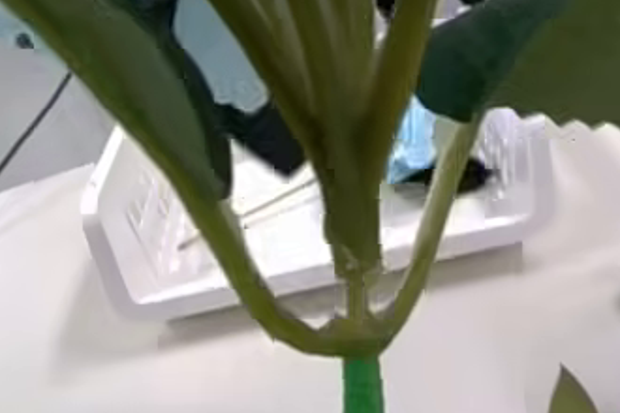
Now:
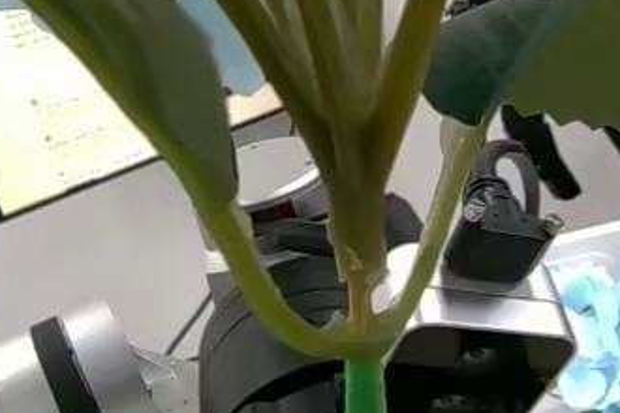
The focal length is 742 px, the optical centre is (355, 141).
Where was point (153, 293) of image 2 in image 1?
[9, 133]
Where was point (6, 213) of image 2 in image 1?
out of view
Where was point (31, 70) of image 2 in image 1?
out of view
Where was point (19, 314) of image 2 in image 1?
out of view
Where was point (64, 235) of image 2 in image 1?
out of view
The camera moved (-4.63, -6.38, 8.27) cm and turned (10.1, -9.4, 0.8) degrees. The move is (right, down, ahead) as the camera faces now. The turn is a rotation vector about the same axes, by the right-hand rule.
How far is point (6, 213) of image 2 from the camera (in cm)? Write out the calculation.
Match in image 1: out of view, so can't triangulate
Depth ≈ 155.1 cm
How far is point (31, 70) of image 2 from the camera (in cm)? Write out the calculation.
Match in image 1: out of view, so can't triangulate
Depth ≈ 154.6 cm
